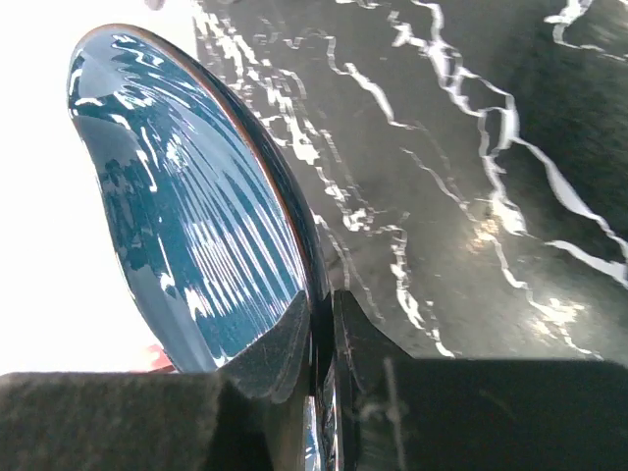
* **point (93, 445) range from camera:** 30 mm.
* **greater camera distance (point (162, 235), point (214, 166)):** Point (162, 235).
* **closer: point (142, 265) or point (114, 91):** Point (114, 91).
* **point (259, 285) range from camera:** 166 mm.
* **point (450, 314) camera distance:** 168 mm.
